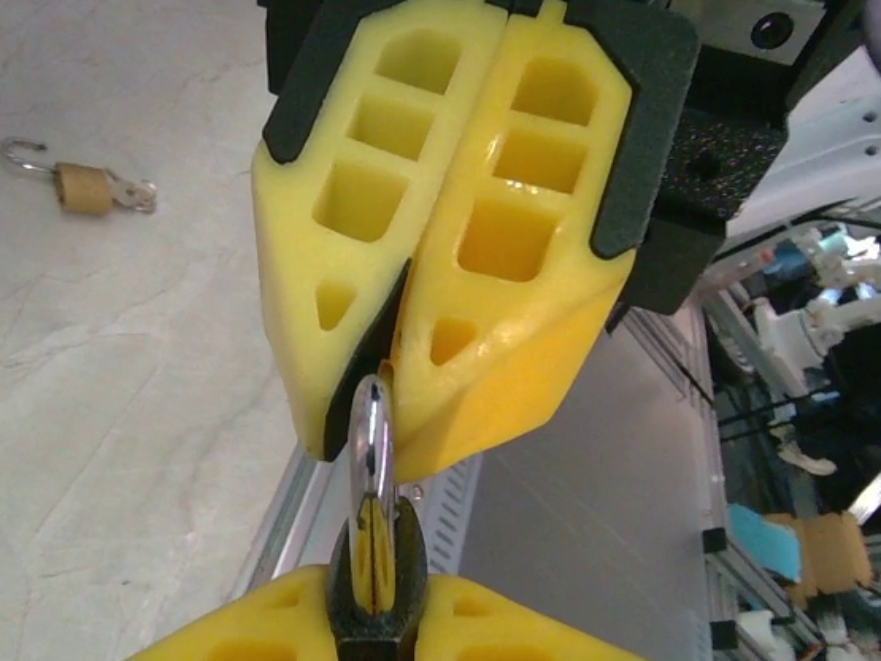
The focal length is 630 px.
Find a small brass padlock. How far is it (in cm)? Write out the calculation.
Pixel: (88, 189)
Endpoints: (65, 210), (82, 165)
Apparent span = √((82 - 65)² + (210 - 165)²) = 48 px
Actual span ≈ 2.6 cm
Distance from the camera = focal length · actual span / apparent span = 630 · 2.6 / 48 = 34.1 cm
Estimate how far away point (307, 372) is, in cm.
7.2
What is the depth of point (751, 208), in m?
0.350
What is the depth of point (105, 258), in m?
0.325
